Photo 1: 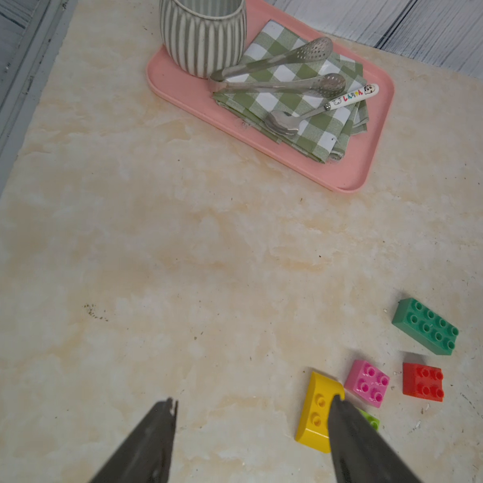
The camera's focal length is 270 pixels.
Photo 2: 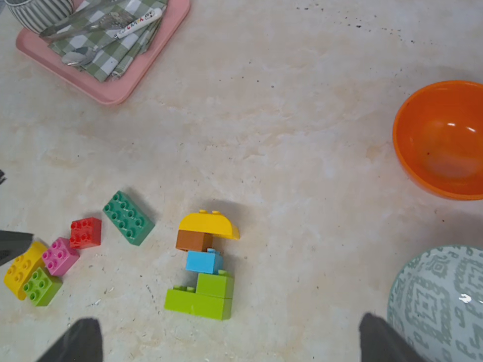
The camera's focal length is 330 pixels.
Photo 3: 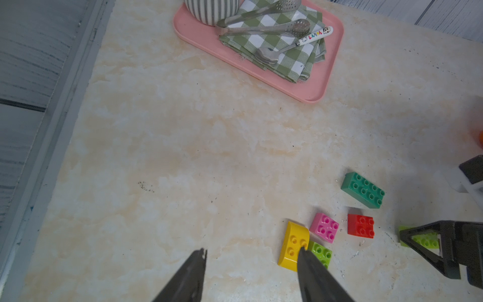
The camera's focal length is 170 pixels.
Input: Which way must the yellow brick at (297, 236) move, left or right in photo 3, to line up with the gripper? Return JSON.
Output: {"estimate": "left"}
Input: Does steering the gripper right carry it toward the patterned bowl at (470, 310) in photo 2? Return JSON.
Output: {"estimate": true}
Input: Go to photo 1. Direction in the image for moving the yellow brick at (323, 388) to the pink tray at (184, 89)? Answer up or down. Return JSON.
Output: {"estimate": "up"}
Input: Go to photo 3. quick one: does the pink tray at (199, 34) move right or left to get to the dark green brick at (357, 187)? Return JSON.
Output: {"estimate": "right"}
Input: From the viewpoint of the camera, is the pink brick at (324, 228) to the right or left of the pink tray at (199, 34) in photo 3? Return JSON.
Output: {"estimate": "right"}
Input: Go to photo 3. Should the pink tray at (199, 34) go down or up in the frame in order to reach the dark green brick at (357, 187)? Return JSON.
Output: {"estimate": "down"}
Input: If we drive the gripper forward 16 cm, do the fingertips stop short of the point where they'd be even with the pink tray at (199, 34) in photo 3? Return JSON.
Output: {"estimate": true}
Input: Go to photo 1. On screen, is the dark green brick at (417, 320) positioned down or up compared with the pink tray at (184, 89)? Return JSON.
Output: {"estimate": "down"}
